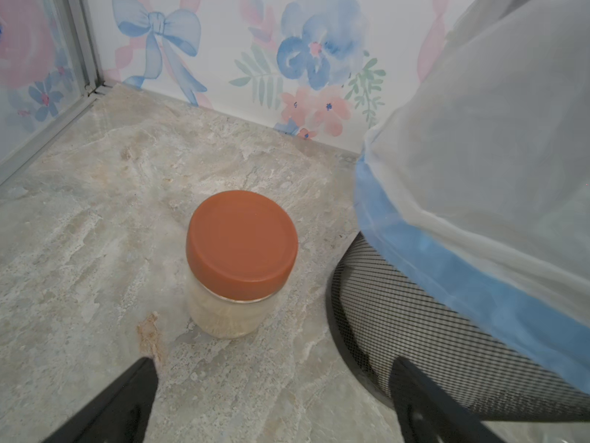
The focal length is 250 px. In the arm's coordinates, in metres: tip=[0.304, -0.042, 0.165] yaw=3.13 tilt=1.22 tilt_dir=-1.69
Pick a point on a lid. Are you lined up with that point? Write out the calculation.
Lid: pixel (240, 240)
Where the gripper would land if lowered straight down: (225, 419)
Error right in the picture: about -0.014 m, after correcting for the viewing angle (in raw pixels, the point is right of the landing spot)
Error up in the picture: about 0.082 m
Picture right, in the arm's axes = (cos(yaw), sin(yaw)) = (cos(3.13), sin(3.13)) = (-1.000, 0.012)
Picture up, in the arm's axes = (-sin(yaw), cos(yaw)) = (-0.012, -1.000)
Move = error right * picture right + error up * picture up = -0.014 * (-1.000, 0.012) + 0.082 * (-0.012, -1.000) = (0.013, -0.082) m
Goal = tip + move = (0.304, -0.042) + (0.013, -0.082) = (0.317, -0.124) m
Length of the move = sqrt(0.013^2 + (-0.082)^2) = 0.083 m
Lined up (within 0.02 m)? 0.083 >= 0.02, so no
